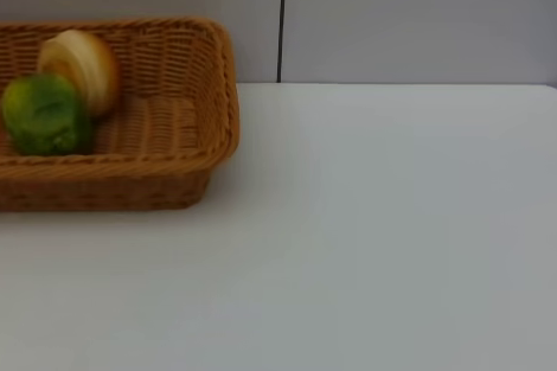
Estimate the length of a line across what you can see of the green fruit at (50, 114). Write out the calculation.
Real size ≈ 6.0 cm
Opposite edges: (3, 120), (86, 110)
Apparent size = √((86 - 3)² + (120 - 110)²) = 84 px
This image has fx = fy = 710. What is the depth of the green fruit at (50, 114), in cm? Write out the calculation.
Distance = focal length · real size / apparent size = 710 · 6.0 / 84 = 50.7 cm
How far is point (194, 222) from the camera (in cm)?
54.9
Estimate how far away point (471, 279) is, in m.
0.512
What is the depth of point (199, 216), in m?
0.553
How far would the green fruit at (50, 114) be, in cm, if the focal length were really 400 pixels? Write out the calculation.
Distance = focal length · real size / apparent size = 400 · 6.0 / 84 = 28.6 cm
